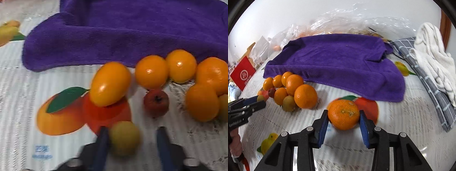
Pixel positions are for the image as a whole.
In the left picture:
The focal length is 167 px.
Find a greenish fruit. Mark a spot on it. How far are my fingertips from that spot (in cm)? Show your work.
Where the fingertips would meet: pixel (132, 131), depth ≈ 13.1 cm
Greenish fruit: pixel (124, 138), depth ≈ 11.0 cm
Ahead = object depth − fingertip depth = 11.0 − 13.1 = -2.1 cm
Right of the fingertips ≈ -0.5 cm
Down from the fingertips ≈ -0.1 cm
Distance = √(ahead² + right² + down²) = √((-2.1)² + (-0.5)² + (-0.1)²) = 2.2 cm
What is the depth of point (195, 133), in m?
0.141
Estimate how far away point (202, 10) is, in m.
0.317
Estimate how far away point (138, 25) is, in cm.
22.4
